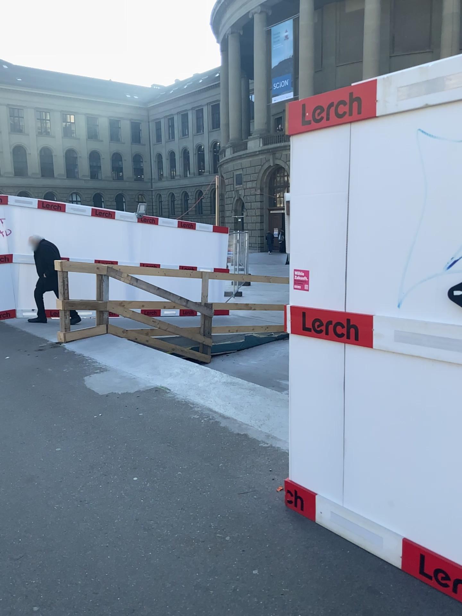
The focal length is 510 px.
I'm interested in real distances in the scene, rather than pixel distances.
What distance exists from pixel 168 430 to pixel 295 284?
5.86 feet

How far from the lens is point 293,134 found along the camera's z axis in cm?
247

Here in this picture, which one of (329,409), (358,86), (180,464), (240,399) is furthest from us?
(240,399)

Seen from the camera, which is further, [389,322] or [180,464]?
[180,464]

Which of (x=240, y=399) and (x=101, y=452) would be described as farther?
(x=240, y=399)

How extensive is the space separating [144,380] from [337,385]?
2829 millimetres

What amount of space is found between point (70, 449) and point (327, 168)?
2538 millimetres

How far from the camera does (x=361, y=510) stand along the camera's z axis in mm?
2412

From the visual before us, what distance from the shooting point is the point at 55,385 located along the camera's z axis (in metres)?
4.84

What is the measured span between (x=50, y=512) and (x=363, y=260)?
83.7 inches

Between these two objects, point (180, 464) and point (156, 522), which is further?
point (180, 464)

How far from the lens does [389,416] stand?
2.23 metres

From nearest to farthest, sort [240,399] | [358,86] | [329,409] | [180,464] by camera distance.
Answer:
[358,86], [329,409], [180,464], [240,399]

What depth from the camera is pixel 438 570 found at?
2.11m

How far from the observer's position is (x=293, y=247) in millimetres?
2566

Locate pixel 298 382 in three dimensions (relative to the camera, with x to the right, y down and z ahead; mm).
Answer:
(357, 425, 2662)

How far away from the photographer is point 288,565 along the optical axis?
2305 mm

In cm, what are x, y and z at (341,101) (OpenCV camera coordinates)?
(49, -88, 224)

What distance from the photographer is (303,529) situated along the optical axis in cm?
256

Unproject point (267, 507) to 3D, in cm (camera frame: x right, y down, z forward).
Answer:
(20, 112, 276)

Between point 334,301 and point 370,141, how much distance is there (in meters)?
0.73

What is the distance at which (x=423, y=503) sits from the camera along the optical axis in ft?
7.05

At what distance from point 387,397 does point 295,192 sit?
1053 mm
